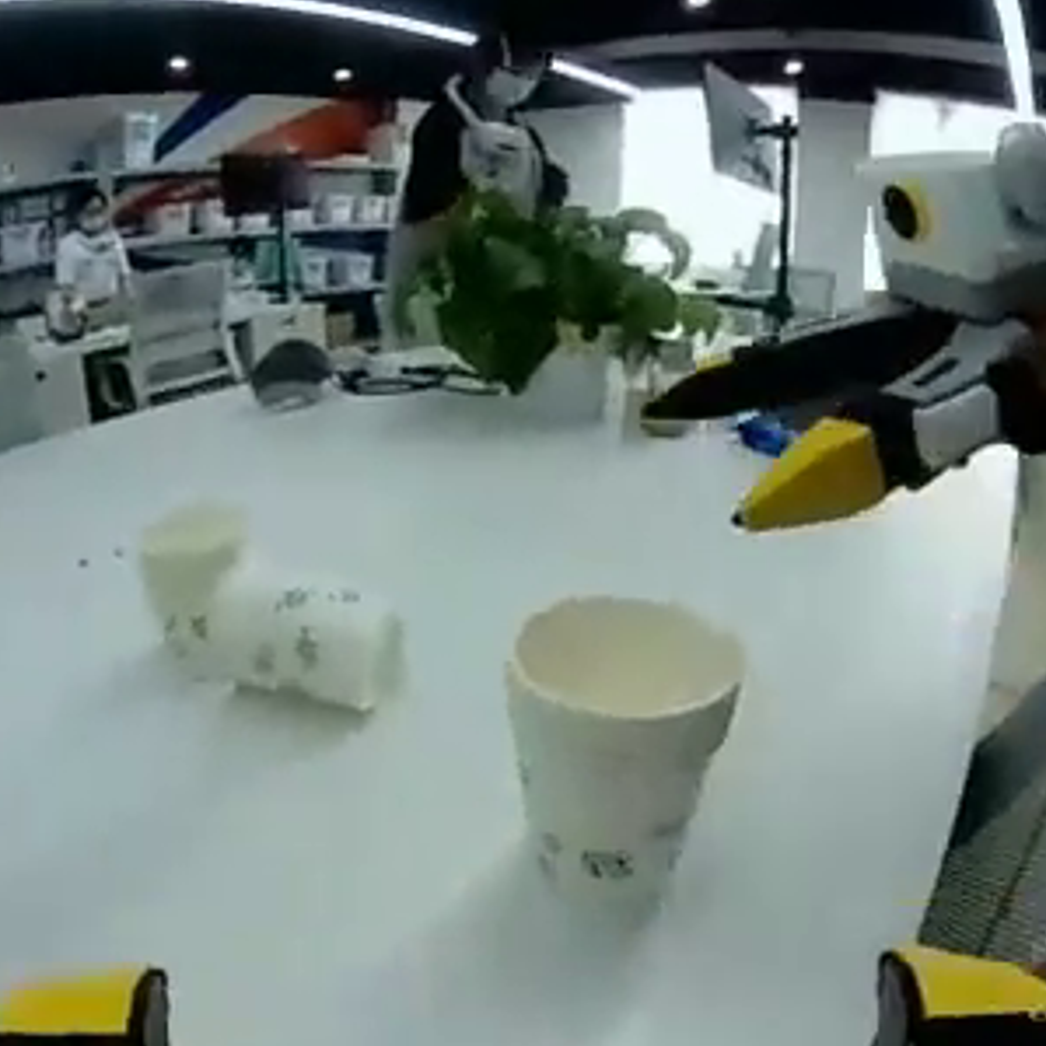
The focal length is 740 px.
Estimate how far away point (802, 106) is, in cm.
463.3
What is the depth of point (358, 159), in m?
5.469
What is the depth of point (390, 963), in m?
0.241
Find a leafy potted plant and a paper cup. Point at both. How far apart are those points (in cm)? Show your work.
Leafy potted plant: at (543, 295), depth ≈ 78.7 cm
Paper cup: at (620, 680), depth ≈ 26.3 cm
Difference across the image ≈ 39.6 cm
Depth difference = 78.7 − 26.3 = 52.4 cm
Distance = √(difference across the image² + depth difference²) = √(39.6² + 52.4²) = 65.7 cm
